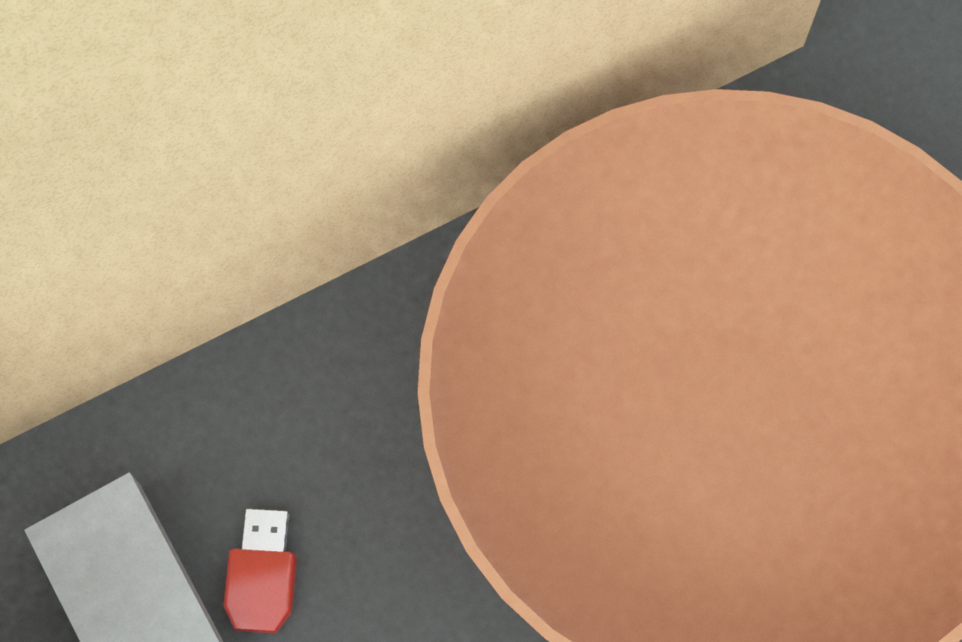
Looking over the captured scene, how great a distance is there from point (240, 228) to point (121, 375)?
7.6 centimetres

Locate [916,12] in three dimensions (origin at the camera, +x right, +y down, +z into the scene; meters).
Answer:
(0.139, -0.098, 0.542)

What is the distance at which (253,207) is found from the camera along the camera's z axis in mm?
441

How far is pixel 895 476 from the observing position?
1.582ft

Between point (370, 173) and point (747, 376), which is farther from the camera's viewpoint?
point (747, 376)

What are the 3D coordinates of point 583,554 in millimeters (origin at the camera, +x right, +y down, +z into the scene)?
(29, 65, 475)

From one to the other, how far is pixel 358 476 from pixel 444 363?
0.056 metres

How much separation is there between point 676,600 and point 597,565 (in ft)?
0.078

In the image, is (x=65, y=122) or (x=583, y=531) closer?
(x=65, y=122)

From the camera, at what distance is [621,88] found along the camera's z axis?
49.3cm

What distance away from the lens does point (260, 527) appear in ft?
1.583

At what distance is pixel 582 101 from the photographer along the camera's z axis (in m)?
0.488

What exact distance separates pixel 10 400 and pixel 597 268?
17.1 cm

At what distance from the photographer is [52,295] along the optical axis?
1.401 feet

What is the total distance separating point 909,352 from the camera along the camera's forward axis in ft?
1.601

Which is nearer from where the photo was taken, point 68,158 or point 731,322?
point 68,158

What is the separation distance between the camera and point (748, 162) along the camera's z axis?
487 mm
